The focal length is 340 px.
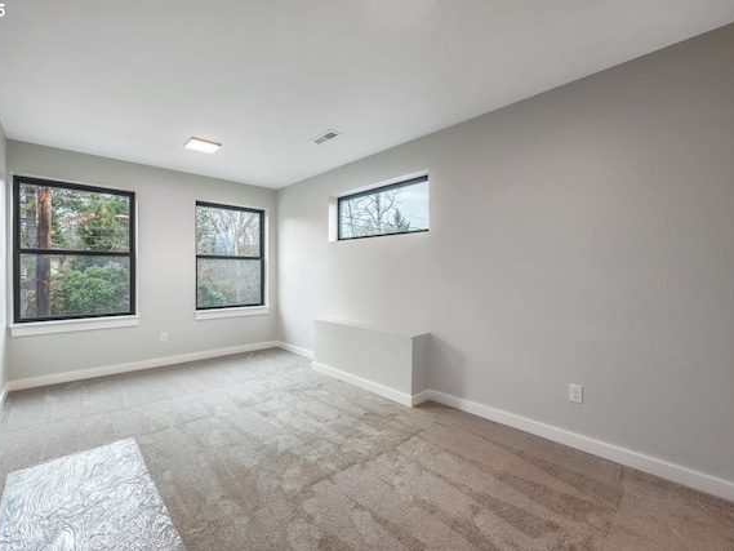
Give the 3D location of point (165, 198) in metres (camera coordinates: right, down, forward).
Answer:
(-2.54, -0.97, 4.24)

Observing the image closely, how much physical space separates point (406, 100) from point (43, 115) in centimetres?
302

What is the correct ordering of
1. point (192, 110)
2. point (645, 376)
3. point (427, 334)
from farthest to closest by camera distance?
point (427, 334), point (192, 110), point (645, 376)

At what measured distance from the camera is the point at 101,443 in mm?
2372

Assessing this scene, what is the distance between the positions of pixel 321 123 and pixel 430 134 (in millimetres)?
1026

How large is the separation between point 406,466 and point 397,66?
253 centimetres

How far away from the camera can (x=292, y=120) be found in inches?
116

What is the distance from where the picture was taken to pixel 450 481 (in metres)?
1.99

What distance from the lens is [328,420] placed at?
2777mm

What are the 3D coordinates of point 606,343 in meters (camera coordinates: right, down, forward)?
(1.57, 0.45, 2.29)

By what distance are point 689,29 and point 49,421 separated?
5.03m

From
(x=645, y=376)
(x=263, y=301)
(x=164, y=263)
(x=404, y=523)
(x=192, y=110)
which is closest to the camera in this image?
(x=404, y=523)

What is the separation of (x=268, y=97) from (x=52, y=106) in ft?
5.75

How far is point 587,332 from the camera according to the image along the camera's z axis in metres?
2.37

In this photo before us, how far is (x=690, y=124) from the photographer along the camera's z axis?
200cm

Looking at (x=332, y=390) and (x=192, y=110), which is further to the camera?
(x=332, y=390)

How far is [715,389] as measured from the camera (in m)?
1.95

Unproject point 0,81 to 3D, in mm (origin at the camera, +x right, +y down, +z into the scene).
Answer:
(-2536, -1336, 2305)

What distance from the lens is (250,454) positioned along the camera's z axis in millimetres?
2251

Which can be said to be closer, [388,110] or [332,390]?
[388,110]

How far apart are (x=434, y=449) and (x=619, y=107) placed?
254cm

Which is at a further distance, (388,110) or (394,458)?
(388,110)

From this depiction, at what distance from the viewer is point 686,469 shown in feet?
6.64
